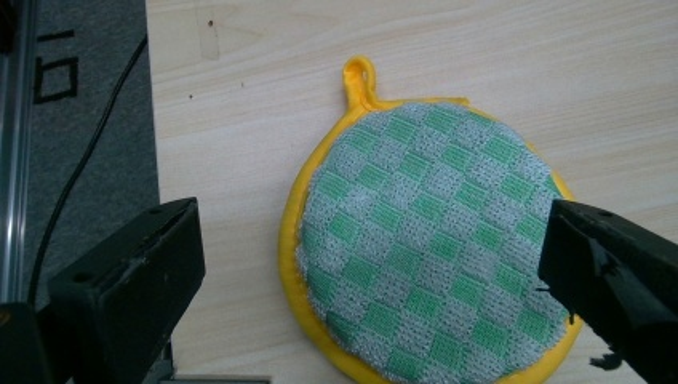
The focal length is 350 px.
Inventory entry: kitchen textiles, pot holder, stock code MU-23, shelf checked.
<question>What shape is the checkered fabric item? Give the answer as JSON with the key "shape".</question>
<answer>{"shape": "round"}</answer>
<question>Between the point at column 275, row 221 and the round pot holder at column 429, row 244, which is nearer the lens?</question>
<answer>Looks like the round pot holder at column 429, row 244.</answer>
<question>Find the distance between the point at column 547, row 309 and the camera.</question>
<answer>Roughly 11.9 centimeters from the viewpoint.</answer>
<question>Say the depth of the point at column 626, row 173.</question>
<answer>Roughly 16.1 centimeters.</answer>
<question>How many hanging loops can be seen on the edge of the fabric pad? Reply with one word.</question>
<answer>One</answer>
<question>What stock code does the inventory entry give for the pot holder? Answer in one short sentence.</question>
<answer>The stock code is MU-23.</answer>
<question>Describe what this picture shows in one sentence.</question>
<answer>A round green and grey checkered pot holder with yellow trim lies on a light wooden surface between two black gripper fingers.</answer>
